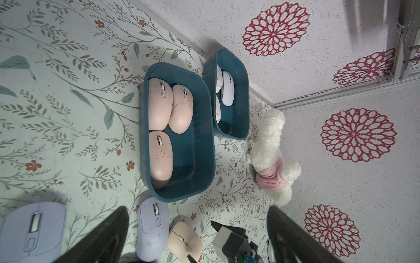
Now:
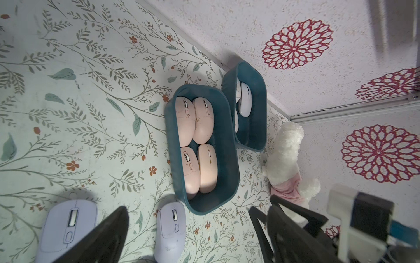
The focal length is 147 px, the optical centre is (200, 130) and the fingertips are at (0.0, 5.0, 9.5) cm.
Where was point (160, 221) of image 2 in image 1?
[140, 217]
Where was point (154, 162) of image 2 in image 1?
[132, 156]
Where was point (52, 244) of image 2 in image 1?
[11, 253]
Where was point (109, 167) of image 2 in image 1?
[78, 164]
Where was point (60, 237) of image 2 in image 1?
[21, 244]
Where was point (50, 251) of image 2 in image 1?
[9, 261]
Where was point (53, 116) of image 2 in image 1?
[3, 111]
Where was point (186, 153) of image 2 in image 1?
[159, 137]
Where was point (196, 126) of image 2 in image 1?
[173, 111]
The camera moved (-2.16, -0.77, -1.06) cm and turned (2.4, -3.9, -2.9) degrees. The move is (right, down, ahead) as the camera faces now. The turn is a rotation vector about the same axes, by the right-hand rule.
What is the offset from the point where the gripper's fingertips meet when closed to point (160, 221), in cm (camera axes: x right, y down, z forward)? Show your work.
In image 1: (140, 217)
Lens distortion: small
With the camera's turn undone = (140, 217) rotated by (-2.4, 3.9, 2.9) degrees = (146, 220)
Parallax in x = 146 - 160 = -14 px
Pixels from centre = 146 - 200 = -54 px
Depth = (focal length · move right - pixels from centre · move ahead) / parallax = (147 · (-2.16) - (-54) · (-1.06)) / (-14) = (-317.52 - 57.24) / (-14) = -374.76 / (-14) = 26.8 cm
Right of the camera ≈ -7.1 cm
Down from the camera ≈ 15.6 cm
From the fingertips = (right, down, depth) - fingertips = (-7.1, 15.6, 26.8) - (0.0, 5.0, 9.5) = (-7.1, 10.6, 17.3) cm
Is that point where the fingertips would close? no
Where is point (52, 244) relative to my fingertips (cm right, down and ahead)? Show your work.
In image 1: (11, 253)
Lens distortion: small
With the camera's turn undone = (11, 253) rotated by (-2.4, 3.9, 2.9) degrees = (24, 244)
Parallax in x = 24 - 52 = -28 px
Pixels from centre = 24 - 200 = -176 px
Depth = (focal length · move right - pixels from centre · move ahead) / parallax = (147 · (-2.16) - (-176) · (-1.06)) / (-28) = (-317.52 - 186.56) / (-28) = -504.08 / (-28) = 18.0 cm
Right of the camera ≈ -18.1 cm
Down from the camera ≈ 13.2 cm
From the fingertips = (right, down, depth) - fingertips = (-18.1, 13.2, 18.0) - (0.0, 5.0, 9.5) = (-18.1, 8.2, 8.5) cm
Is that point where the fingertips would close? no
